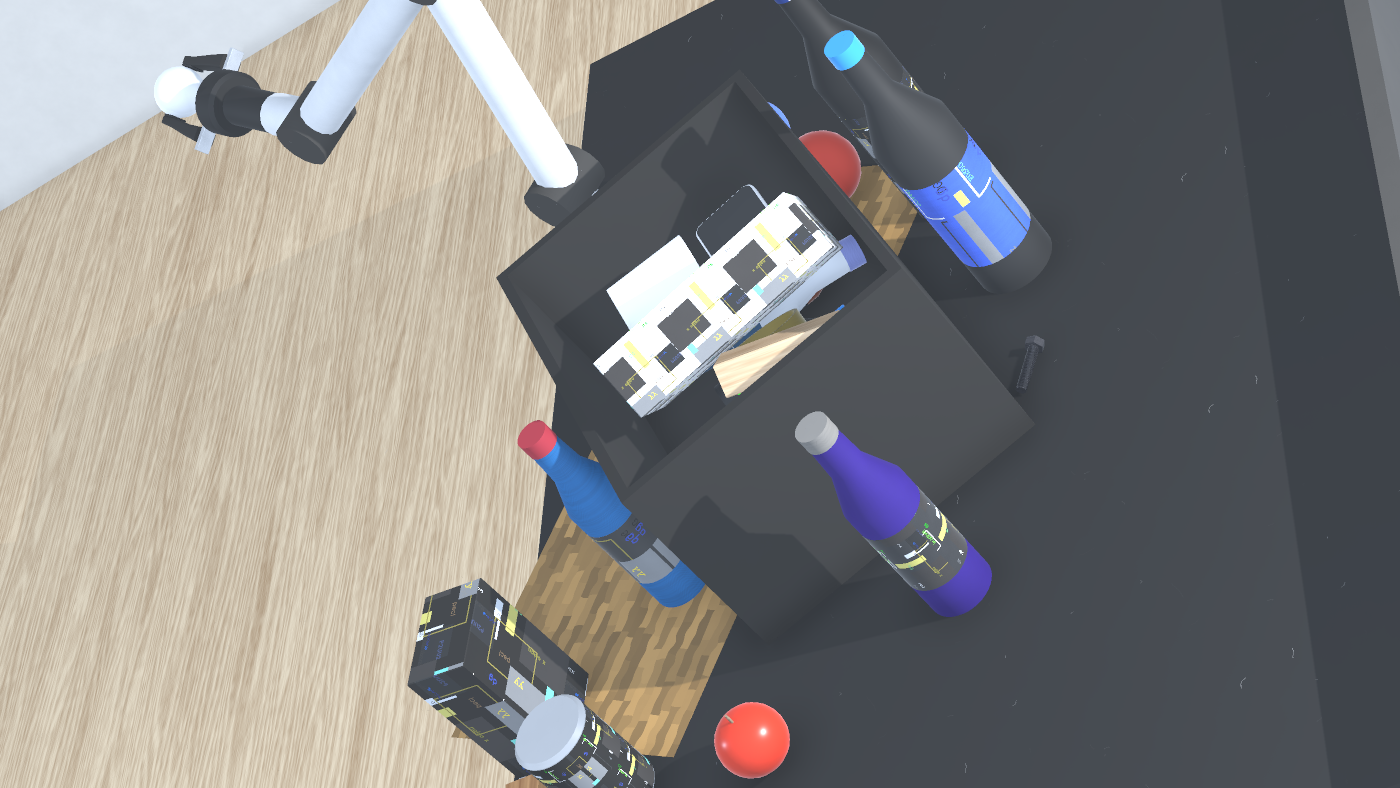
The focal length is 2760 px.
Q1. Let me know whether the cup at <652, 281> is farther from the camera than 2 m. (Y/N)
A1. Y

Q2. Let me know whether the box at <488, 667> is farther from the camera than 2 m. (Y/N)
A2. Y

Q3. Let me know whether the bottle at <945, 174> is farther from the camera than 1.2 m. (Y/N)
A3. Y

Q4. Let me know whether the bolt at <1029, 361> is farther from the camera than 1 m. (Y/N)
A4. Y

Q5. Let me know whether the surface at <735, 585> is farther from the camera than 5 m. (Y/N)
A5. N

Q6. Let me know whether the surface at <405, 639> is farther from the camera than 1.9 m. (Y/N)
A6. Y

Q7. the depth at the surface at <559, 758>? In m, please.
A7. 2.31 m

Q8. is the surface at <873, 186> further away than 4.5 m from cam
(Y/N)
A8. N

